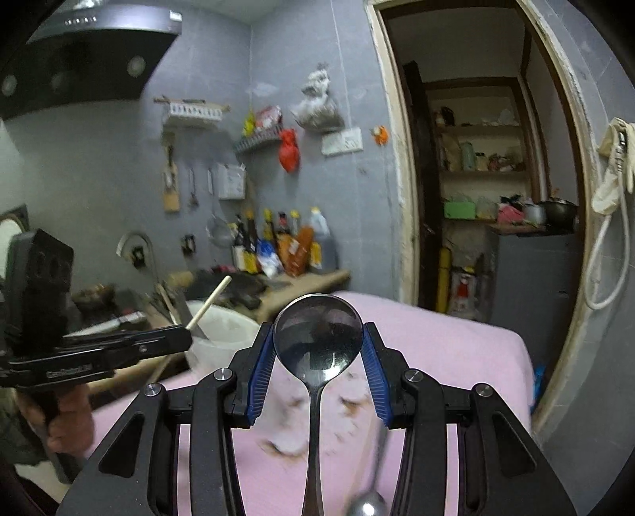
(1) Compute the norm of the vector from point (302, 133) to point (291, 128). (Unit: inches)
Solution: 2.7 in.
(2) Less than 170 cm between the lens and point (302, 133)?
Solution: Yes.
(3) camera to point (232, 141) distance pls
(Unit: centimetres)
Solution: 104.8 cm.
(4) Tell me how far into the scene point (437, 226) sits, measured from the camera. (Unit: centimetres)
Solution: 150.5 cm.
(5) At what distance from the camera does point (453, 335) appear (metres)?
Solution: 0.393 m.
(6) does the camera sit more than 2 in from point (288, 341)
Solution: Yes.
